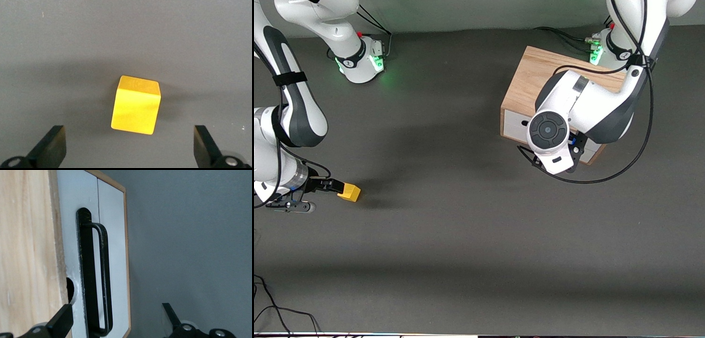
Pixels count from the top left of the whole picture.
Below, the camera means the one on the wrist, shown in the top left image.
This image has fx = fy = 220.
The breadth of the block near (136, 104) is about 49 millimeters.
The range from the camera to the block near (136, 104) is 242 millimeters.
